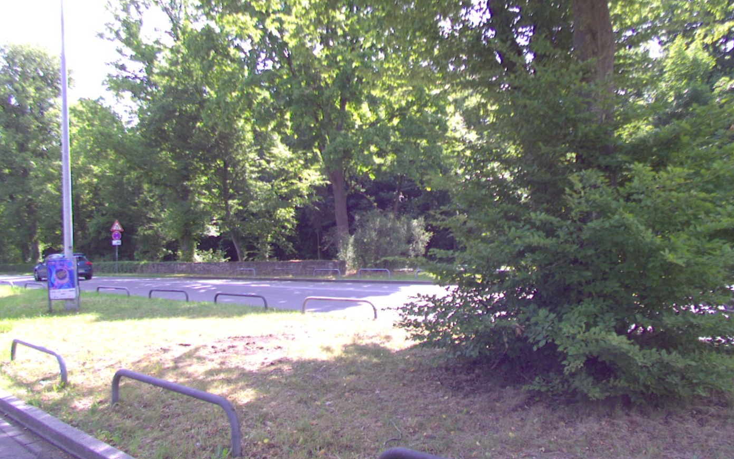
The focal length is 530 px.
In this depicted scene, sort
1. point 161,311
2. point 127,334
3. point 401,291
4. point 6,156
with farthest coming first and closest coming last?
1. point 6,156
2. point 401,291
3. point 161,311
4. point 127,334

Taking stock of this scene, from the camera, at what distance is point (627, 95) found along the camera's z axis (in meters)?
4.11

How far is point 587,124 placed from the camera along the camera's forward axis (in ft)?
14.4

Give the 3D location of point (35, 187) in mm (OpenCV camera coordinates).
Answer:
(-29870, -3616, 47398)

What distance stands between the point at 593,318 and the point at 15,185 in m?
55.2

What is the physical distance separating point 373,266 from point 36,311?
16.4 m

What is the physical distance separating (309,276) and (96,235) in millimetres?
25024

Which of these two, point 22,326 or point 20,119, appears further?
point 20,119

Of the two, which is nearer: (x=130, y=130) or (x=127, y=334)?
(x=127, y=334)

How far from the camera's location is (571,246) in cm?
386

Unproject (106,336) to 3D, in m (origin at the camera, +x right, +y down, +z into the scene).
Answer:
(-4.11, 1.64, 8.25)

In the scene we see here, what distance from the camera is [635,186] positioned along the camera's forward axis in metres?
4.01

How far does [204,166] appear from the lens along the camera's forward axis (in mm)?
30317

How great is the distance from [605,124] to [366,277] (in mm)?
20524

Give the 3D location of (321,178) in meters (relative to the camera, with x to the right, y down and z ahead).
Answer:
(-2.82, -3.05, 32.90)

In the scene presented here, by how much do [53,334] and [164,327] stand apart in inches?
67.8

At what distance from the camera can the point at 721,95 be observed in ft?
14.5

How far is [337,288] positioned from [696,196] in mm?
15927

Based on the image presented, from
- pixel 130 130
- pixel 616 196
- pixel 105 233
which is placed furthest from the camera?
pixel 105 233

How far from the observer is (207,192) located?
3749cm

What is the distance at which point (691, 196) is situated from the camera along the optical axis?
11.9ft

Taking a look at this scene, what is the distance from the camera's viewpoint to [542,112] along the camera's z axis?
15.3 ft

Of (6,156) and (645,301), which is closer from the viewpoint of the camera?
(645,301)
